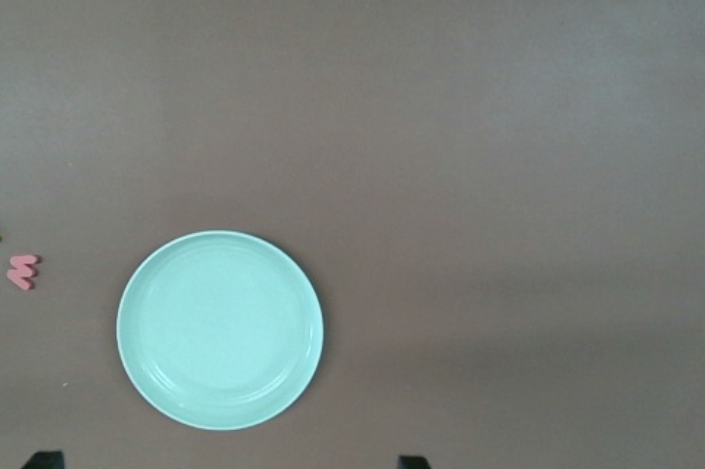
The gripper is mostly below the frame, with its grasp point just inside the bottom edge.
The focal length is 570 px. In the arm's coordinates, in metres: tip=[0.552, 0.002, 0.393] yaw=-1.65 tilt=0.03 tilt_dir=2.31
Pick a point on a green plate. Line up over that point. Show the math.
Green plate: pixel (222, 329)
Spot straight below the gripper: (265, 269)
Gap right in the picture ≈ -0.044 m
Gap up in the picture ≈ -0.060 m
Picture right, in the arm's axes = (cos(yaw), sin(yaw)) = (cos(-1.65), sin(-1.65)) = (-0.079, -0.997)
Picture up, in the arm's axes = (-sin(yaw), cos(yaw)) = (0.997, -0.079)
Move = gap right * picture right + gap up * picture up = -0.044 * (-0.079, -0.997) + (-0.060) * (0.997, -0.079) = (-0.056, 0.049) m
Target = tip + move = (0.552, 0.002) + (-0.056, 0.049) = (0.496, 0.051) m
Distance to move = sqrt((-0.056)^2 + 0.049^2) = 0.074 m
Lined up to begin with (within 0.02 m)? 0.074 >= 0.02, so no
